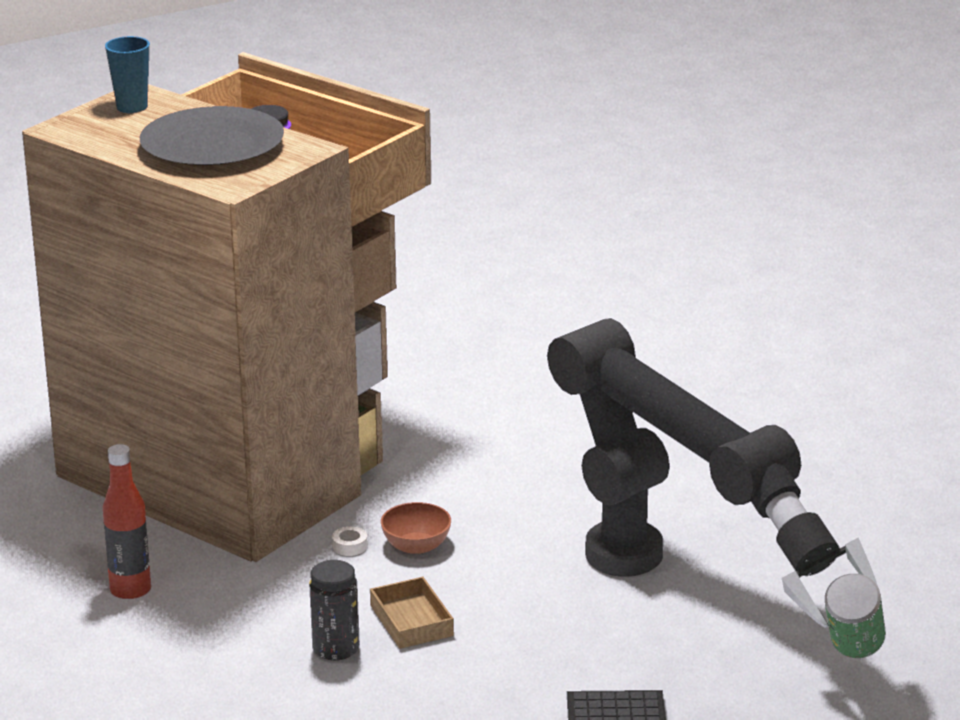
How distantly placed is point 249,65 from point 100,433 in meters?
0.623

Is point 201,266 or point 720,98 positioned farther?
point 720,98

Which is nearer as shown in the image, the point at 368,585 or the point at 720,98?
the point at 368,585

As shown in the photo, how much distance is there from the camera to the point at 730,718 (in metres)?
3.597

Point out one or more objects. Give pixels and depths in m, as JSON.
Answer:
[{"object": "cup", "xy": [129, 72], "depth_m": 3.922}, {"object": "tray", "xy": [411, 612], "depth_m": 3.824}]

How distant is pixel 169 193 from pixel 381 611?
65.8 cm

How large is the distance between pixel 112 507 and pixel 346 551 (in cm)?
36.6

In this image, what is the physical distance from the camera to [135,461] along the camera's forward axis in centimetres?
403.3

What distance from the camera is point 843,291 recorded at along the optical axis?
185.13 inches

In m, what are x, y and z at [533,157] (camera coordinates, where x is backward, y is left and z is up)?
(-5.221, -0.104, 0.393)

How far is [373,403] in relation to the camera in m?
4.117

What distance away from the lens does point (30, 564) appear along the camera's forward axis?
3952 mm

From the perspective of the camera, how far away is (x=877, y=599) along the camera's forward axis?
3.523 m

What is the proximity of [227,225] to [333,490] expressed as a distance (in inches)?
21.14

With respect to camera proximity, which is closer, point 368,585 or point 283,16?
point 368,585

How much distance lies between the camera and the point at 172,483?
3997 mm

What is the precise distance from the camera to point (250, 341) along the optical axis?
12.433 feet

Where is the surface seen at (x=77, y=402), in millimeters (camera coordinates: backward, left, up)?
(-4067, 608, -64)
